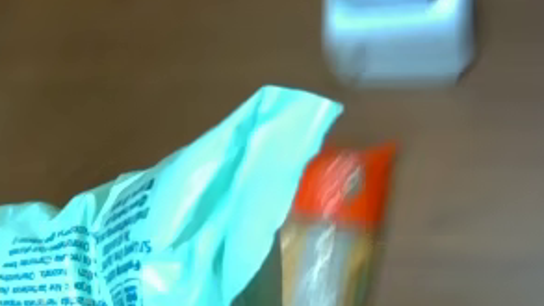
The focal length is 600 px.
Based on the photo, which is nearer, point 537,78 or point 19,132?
point 537,78

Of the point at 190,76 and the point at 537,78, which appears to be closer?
the point at 537,78

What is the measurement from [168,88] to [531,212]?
0.314 meters

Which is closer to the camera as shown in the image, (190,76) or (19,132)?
(190,76)

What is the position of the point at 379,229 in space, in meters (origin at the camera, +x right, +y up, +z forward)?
(0.071, -0.052, 0.413)

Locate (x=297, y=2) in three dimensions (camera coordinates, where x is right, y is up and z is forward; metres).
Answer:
(0.020, 0.125, 0.519)

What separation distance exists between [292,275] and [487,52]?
205 millimetres

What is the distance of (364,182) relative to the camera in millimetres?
407

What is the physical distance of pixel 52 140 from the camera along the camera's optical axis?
1.915 ft

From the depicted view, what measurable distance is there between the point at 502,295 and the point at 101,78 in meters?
0.405

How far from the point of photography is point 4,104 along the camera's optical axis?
2.081 ft

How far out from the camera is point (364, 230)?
1.308 ft

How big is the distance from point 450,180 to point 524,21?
0.400 ft

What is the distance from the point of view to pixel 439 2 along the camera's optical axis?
395mm

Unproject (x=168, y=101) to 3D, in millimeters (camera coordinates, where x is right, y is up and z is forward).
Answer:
(-95, 46, 540)

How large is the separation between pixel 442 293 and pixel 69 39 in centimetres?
45.0

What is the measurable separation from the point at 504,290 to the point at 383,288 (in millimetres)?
74

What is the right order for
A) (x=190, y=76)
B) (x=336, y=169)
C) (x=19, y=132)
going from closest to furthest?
(x=336, y=169) < (x=190, y=76) < (x=19, y=132)

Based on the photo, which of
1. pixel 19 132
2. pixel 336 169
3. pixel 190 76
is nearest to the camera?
pixel 336 169

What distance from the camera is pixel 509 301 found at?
0.375 metres

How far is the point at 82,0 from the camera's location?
0.637 metres

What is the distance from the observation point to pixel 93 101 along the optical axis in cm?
57.8

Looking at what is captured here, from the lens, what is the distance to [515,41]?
0.433 m
